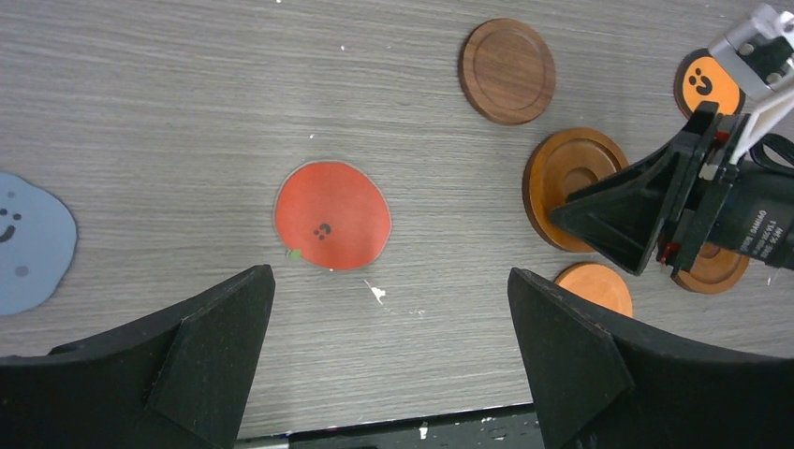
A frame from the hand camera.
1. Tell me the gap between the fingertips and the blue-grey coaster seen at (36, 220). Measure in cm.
24.4 cm, roughly.
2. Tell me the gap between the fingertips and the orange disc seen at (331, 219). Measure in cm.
15.8 cm, roughly.
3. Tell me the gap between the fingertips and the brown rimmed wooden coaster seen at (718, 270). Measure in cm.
40.2 cm, roughly.
